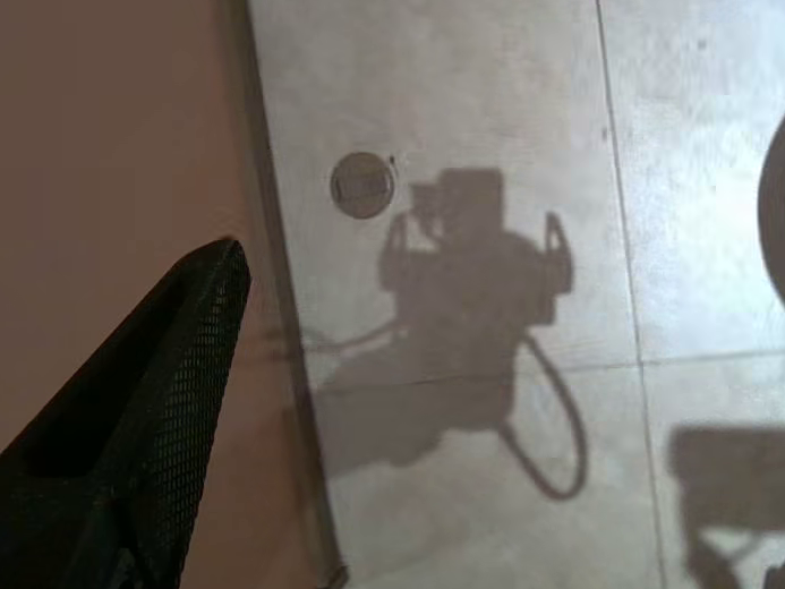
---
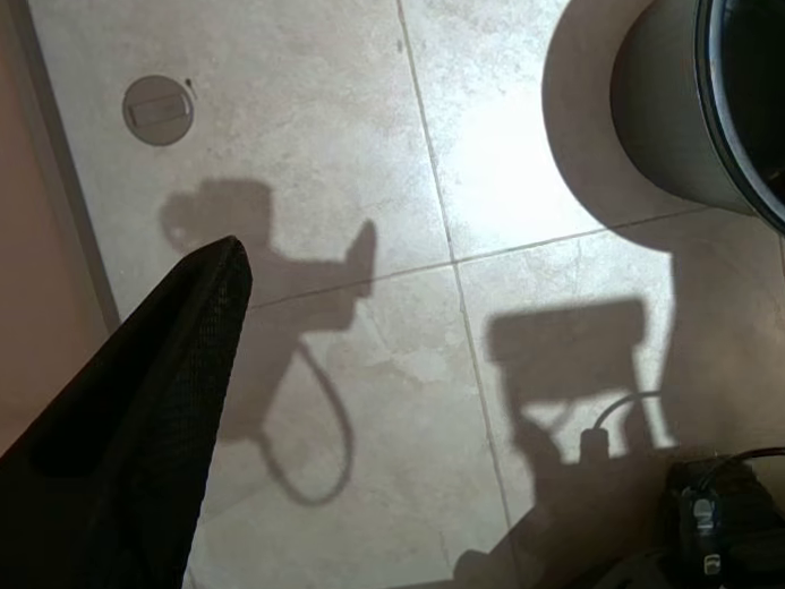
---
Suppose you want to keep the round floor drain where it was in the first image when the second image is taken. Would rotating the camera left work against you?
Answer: no
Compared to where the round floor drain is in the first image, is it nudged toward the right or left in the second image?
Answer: left
